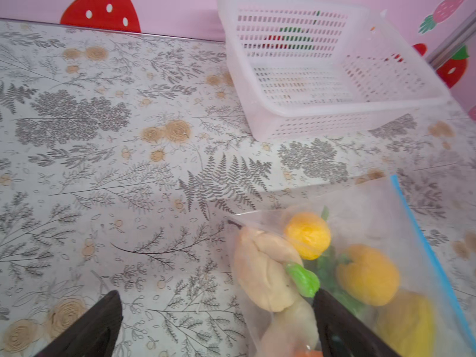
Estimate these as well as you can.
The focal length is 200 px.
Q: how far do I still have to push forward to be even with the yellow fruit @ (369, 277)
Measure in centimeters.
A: It's 10.3cm.
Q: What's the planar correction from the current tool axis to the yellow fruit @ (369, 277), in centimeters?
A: It's 18.0cm right and 10.7cm down in the gripper's frame.
